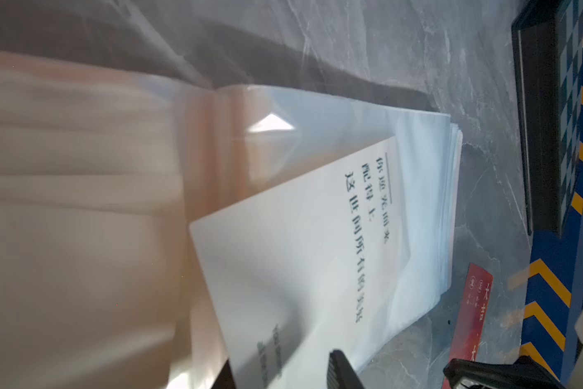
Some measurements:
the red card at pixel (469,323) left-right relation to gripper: right
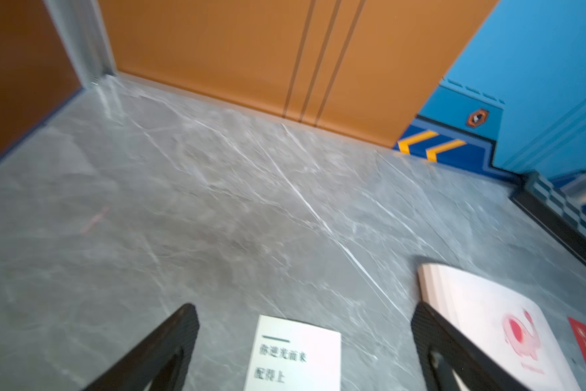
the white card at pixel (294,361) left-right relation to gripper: left
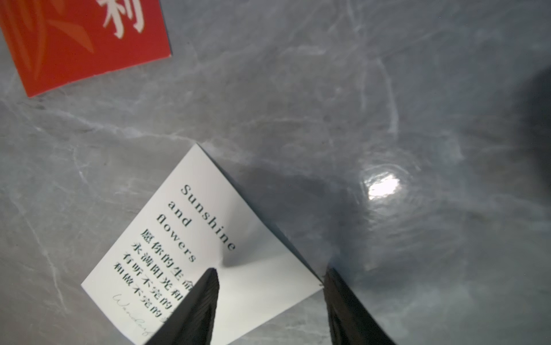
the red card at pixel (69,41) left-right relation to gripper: left
